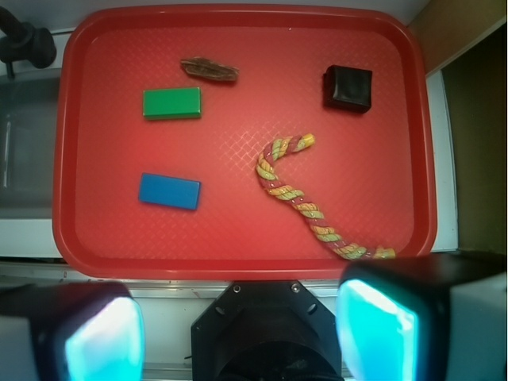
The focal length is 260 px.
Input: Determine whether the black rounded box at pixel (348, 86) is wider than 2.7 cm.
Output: yes
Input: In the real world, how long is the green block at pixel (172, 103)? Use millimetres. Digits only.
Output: 59
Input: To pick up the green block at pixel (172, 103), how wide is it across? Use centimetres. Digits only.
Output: 3.0
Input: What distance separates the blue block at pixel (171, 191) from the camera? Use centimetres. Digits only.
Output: 25.7
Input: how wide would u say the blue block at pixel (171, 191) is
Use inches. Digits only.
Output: 1.1
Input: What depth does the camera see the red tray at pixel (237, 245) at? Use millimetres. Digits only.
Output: 261
